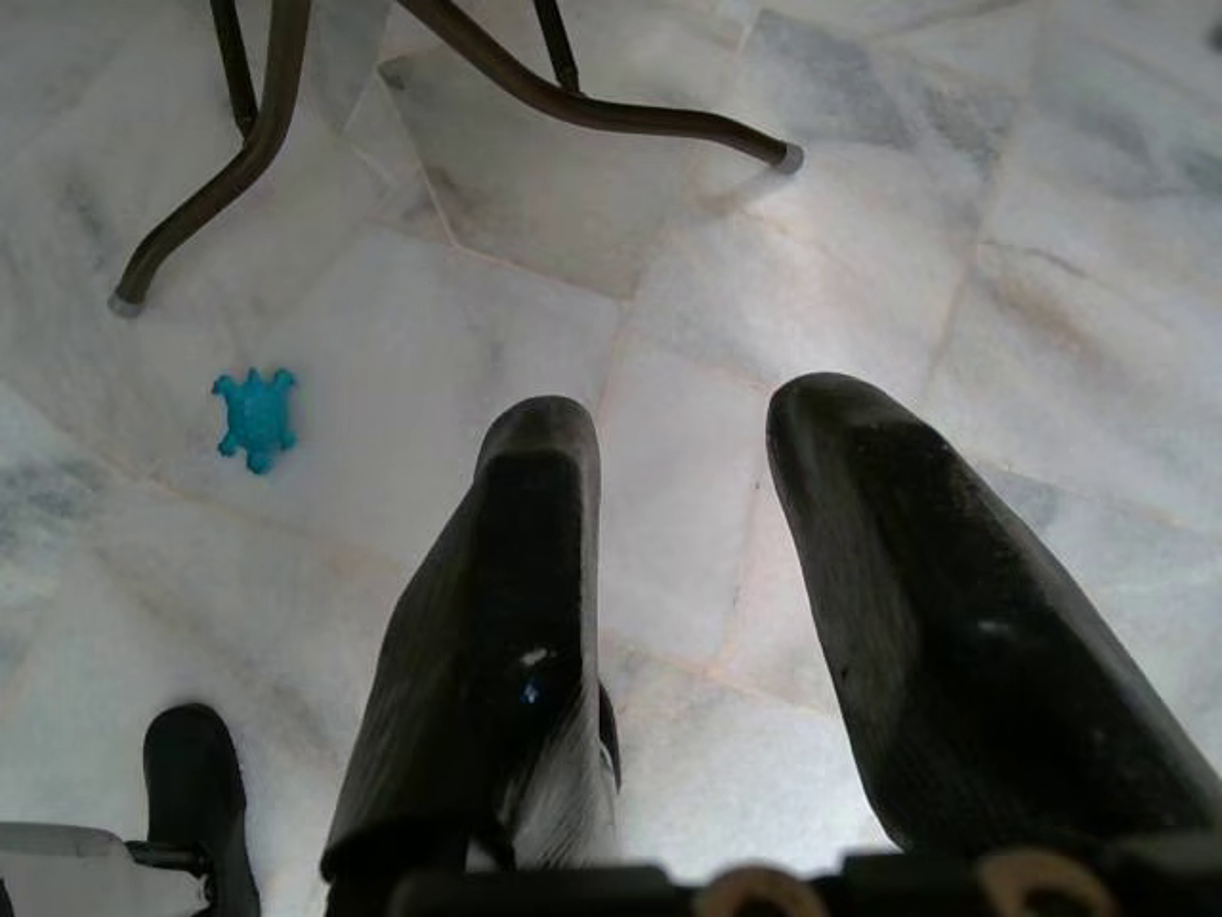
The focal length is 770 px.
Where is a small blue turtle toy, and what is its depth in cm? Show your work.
Location: (254, 413)
Opposite edges: (254, 367), (254, 472)
Size in the image = 472 - 367 = 105 px
Actual size ~ 9.3 cm
Depth = focal length * actual size / size in the image = 770 * 9.3 / 105 = 68.2 cm
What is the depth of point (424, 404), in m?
0.683
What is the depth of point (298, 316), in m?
0.700
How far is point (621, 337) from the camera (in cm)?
69.4
